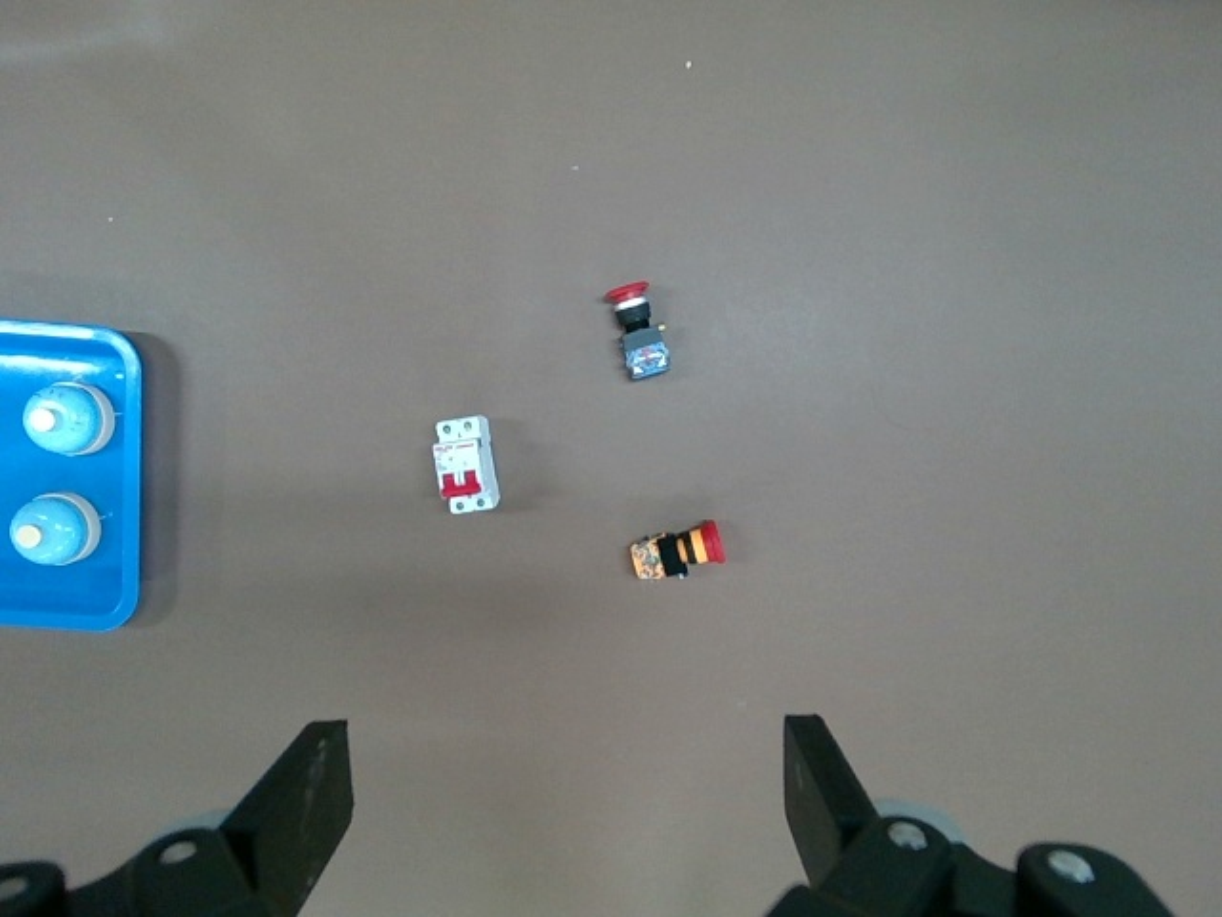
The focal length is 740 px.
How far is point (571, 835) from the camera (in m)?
0.68
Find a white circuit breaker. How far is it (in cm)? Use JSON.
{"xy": [464, 438], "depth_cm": 60.5}
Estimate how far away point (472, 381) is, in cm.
64.6
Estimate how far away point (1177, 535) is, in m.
0.65
